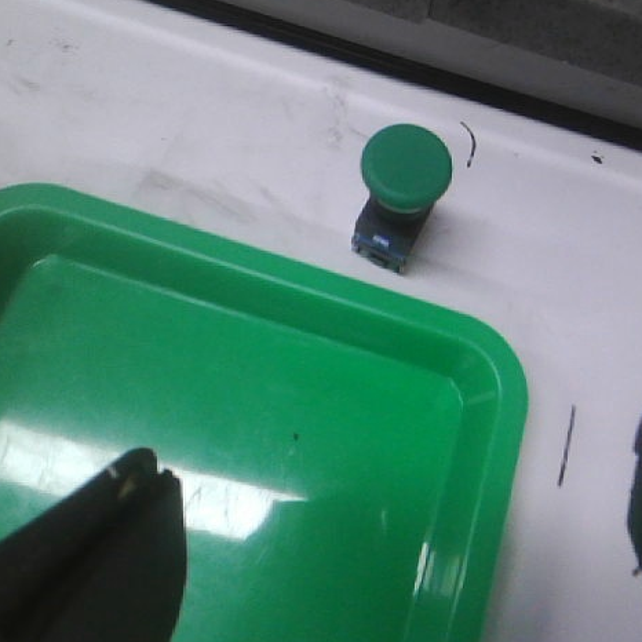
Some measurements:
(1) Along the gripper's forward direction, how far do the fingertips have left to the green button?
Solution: approx. 180 mm
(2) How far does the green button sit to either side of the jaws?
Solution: right by 3 mm
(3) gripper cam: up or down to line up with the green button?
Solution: up
